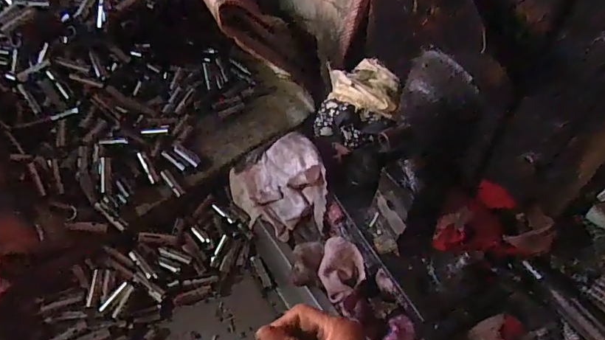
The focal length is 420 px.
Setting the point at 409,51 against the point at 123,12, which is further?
the point at 123,12

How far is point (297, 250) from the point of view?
42.2 centimetres

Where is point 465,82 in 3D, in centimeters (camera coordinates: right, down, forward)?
(10.2, -5.5, 26.5)

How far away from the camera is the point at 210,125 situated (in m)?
0.51

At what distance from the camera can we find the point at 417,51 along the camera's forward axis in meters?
0.30

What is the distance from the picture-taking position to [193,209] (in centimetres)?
47.4

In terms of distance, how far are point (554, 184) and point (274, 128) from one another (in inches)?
12.95

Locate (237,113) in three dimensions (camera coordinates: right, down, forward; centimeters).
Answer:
(-8.1, -6.9, 52.7)

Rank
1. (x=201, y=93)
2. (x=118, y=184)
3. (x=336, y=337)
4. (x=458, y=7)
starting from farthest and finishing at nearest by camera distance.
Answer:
(x=201, y=93), (x=118, y=184), (x=336, y=337), (x=458, y=7)

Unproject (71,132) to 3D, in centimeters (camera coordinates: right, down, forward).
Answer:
(-24.8, -4.0, 46.2)

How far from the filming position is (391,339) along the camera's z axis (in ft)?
1.24

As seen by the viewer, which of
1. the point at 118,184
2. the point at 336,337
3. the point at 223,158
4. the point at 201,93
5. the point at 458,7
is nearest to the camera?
the point at 458,7

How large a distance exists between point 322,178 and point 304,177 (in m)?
0.02

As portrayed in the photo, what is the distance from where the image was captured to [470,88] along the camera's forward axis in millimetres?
264

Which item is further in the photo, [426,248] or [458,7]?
[426,248]

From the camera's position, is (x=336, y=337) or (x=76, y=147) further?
(x=76, y=147)

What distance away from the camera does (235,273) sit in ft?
1.52

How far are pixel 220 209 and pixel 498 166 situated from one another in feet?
1.02

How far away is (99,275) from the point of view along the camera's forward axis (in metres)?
0.43

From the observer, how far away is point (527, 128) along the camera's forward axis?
24.7cm

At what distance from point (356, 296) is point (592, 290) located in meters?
0.22

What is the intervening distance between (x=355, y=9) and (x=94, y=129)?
305 millimetres

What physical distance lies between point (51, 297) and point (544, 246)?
481 millimetres
